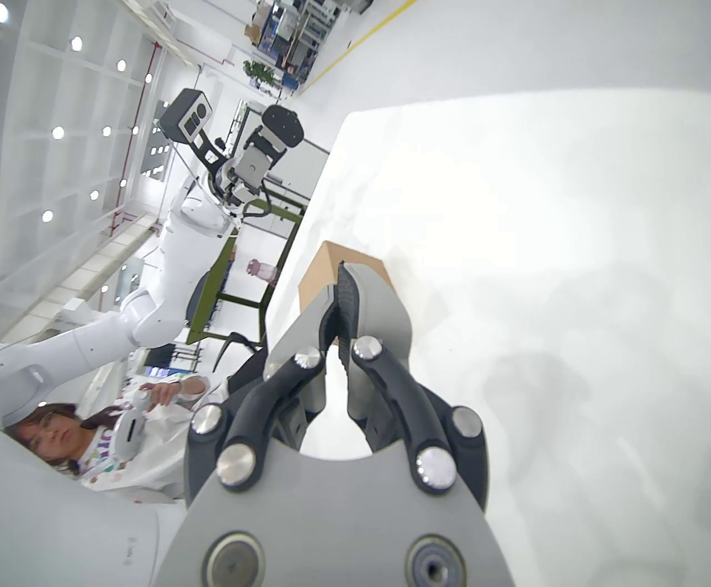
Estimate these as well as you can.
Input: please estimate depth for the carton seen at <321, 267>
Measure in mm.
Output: 296 mm
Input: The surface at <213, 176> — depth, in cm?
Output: 39.9 cm
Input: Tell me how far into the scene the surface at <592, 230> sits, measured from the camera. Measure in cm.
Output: 14.9 cm
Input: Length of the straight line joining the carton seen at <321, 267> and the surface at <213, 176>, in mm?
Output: 252 mm
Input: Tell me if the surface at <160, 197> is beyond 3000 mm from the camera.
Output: yes
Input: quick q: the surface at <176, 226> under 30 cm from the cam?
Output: no
